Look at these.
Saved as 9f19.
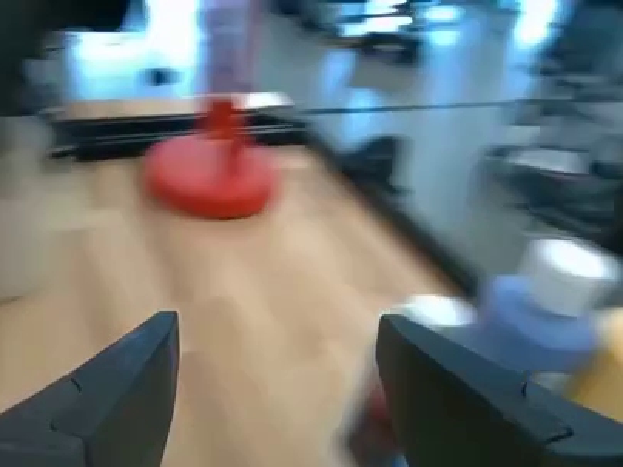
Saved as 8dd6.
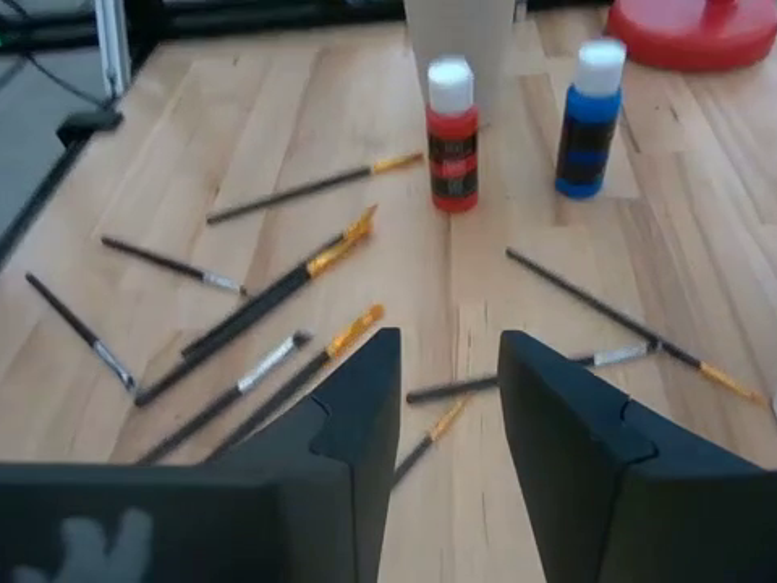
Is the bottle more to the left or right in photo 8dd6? right
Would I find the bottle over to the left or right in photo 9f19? right
